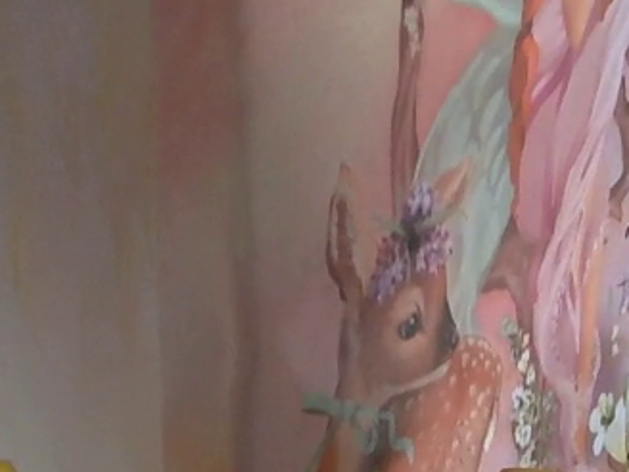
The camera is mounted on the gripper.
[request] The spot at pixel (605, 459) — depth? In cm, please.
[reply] ~16.7 centimeters
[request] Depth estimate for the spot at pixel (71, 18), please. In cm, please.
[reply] ~9.1 centimeters
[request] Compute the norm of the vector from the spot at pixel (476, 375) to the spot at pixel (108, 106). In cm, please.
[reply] ~6.8 centimeters
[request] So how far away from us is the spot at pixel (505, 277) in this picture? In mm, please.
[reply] ~121 millimeters
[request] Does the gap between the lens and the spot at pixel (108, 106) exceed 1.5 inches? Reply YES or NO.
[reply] YES
